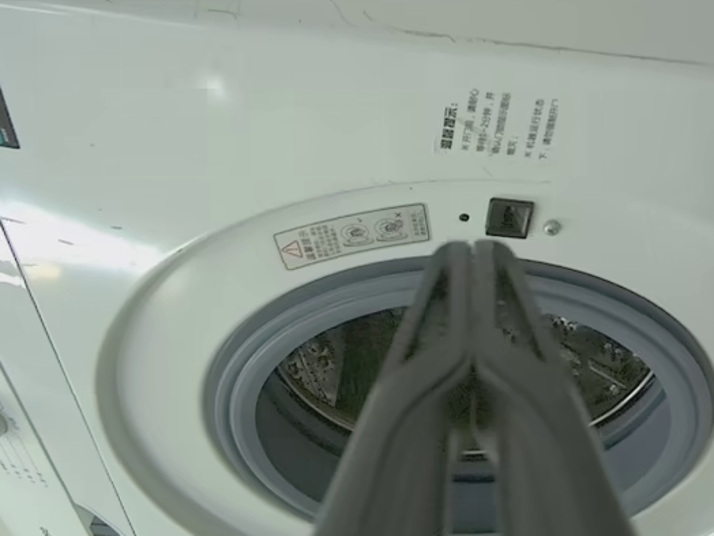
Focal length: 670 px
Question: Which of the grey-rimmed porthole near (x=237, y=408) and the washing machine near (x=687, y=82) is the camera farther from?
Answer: the grey-rimmed porthole

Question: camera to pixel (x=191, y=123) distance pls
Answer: 11.3 inches

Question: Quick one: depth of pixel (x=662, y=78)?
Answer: 9.5 inches

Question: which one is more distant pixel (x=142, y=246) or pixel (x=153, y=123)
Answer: pixel (x=142, y=246)

